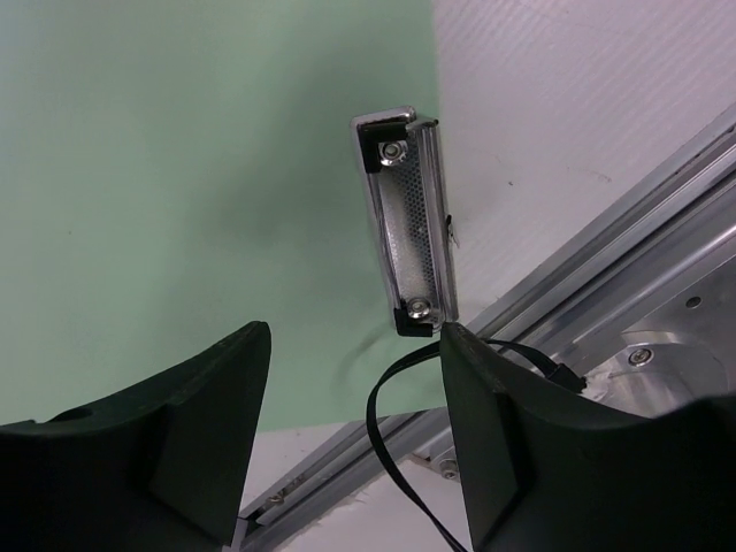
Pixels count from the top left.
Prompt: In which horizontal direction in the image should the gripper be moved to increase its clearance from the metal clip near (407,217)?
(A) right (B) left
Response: B

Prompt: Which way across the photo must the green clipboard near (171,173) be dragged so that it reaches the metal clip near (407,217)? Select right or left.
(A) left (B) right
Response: B

